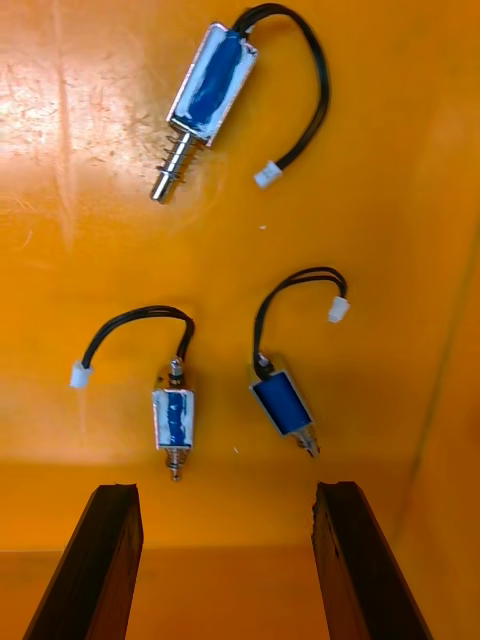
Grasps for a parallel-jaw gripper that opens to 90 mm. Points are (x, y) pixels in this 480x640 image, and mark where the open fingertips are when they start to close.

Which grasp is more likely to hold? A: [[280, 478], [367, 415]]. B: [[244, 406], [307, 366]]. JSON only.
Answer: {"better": "B", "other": "slips"}

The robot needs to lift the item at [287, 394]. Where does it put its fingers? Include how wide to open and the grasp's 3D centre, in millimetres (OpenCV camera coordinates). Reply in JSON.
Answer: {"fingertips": [[243, 424], [326, 383]], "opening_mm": 38, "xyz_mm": [22, 39, 163]}

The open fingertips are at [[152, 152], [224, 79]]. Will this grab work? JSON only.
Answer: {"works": false, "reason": "too_narrow"}

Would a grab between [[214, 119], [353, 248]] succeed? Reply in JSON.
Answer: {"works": false, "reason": "finger_hits_object"}

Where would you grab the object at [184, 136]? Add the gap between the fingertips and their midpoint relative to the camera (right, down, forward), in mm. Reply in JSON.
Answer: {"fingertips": [[139, 93], [246, 155]], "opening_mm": 38, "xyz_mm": [-12, -60, 126]}

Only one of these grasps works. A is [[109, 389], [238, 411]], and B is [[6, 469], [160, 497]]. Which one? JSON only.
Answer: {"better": "A", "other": "misses"}

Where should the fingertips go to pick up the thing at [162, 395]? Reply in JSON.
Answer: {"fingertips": [[60, 379], [223, 372]]}

